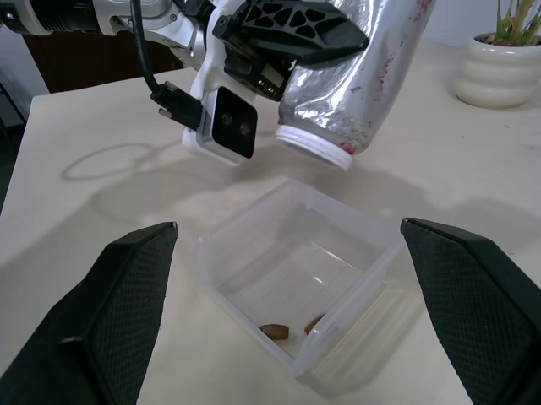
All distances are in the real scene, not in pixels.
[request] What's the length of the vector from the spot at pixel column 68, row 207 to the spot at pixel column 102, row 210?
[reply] Approx. 0.040 metres.
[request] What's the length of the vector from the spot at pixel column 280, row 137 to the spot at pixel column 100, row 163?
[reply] Approx. 0.308 metres.
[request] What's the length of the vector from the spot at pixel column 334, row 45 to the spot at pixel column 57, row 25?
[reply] Approx. 0.228 metres.
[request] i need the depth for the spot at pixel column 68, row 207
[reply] Approx. 0.336 metres.
